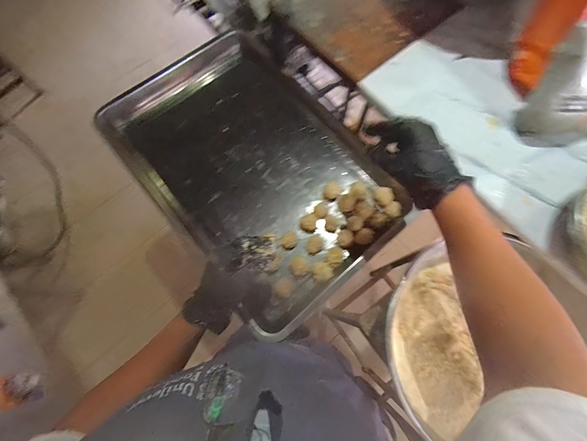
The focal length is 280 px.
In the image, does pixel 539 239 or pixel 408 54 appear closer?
pixel 539 239

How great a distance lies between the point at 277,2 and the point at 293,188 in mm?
347

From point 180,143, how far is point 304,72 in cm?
58.3

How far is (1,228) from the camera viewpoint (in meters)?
1.242

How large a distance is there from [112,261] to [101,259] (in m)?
0.060

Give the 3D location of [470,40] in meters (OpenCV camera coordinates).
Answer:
(0.335, -0.340, 0.519)

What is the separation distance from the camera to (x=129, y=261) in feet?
4.378

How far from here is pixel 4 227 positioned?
4.089 feet

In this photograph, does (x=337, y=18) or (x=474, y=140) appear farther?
(x=337, y=18)

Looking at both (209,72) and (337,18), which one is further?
(209,72)

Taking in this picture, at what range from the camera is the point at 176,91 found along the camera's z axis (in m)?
0.645

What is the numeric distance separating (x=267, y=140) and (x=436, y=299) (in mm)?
449

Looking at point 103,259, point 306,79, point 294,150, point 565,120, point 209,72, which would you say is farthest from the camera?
point 103,259

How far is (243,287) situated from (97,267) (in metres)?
1.372

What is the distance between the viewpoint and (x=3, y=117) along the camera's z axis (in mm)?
1605

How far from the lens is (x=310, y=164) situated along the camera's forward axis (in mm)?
586

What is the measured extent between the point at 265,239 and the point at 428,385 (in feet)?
1.045

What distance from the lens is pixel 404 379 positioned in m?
0.397

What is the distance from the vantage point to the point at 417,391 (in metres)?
0.388

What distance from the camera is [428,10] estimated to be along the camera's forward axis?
0.518m

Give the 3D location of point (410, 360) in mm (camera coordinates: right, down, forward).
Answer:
(179, 215, 419)

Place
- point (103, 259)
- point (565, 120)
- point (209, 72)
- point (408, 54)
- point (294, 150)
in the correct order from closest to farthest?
point (565, 120) → point (408, 54) → point (294, 150) → point (209, 72) → point (103, 259)

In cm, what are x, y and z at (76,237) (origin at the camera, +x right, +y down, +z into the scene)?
(-109.0, 8.6, 140.5)
